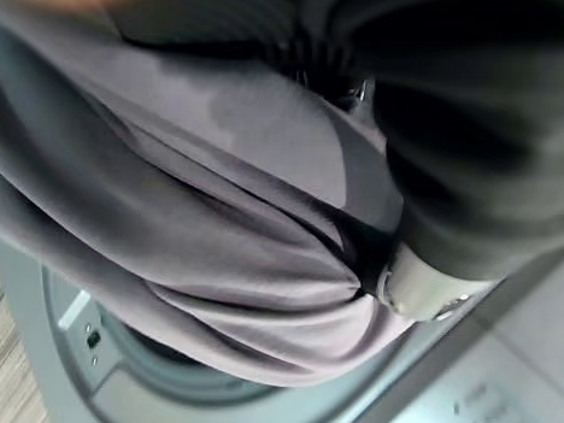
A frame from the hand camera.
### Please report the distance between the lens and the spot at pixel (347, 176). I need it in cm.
8.4 cm

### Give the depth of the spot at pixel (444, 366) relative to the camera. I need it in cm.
20.5 cm

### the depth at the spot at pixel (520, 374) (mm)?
186 mm

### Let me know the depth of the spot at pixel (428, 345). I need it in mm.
213 mm

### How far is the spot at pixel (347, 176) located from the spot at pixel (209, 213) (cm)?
3.3 cm

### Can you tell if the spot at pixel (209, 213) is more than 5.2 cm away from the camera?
yes

